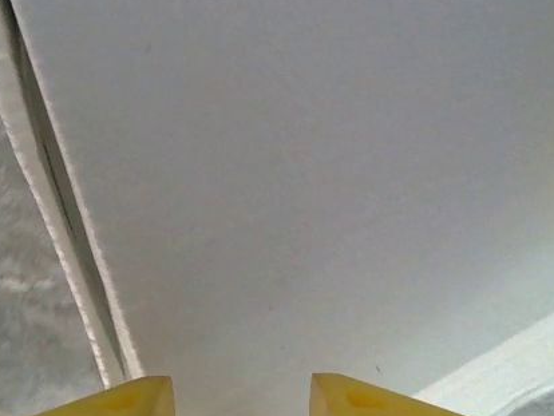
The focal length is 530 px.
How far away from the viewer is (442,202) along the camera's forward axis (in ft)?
0.653

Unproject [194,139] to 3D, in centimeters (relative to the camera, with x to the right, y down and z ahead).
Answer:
(-2.3, -1.9, 14.7)

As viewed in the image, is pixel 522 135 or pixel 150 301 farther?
pixel 522 135

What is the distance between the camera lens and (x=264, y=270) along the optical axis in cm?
16.5

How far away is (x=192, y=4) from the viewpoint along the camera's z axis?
14.0cm

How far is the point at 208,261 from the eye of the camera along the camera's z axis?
15.5cm

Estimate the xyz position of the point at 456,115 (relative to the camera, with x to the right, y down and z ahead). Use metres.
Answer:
(0.064, -0.033, 0.195)

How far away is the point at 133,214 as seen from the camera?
0.465 ft

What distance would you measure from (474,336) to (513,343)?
0.027 metres

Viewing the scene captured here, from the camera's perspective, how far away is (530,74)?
8.28 inches

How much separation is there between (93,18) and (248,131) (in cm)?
5.2

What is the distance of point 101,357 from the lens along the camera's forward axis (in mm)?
148

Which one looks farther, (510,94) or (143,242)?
(510,94)

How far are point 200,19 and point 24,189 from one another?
65 mm

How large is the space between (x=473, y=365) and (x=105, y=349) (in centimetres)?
15.6

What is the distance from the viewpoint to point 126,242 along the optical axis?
142mm

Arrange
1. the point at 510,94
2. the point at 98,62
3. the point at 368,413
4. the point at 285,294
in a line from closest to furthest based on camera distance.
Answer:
the point at 368,413 → the point at 98,62 → the point at 285,294 → the point at 510,94

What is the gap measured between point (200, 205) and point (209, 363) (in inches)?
1.95

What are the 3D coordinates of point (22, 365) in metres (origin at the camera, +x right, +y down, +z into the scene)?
(-0.070, 0.043, 0.138)

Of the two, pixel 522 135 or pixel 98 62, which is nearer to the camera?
pixel 98 62

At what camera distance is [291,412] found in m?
0.180

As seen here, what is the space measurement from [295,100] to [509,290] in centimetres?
13.3

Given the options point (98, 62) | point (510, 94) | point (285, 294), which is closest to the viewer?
point (98, 62)
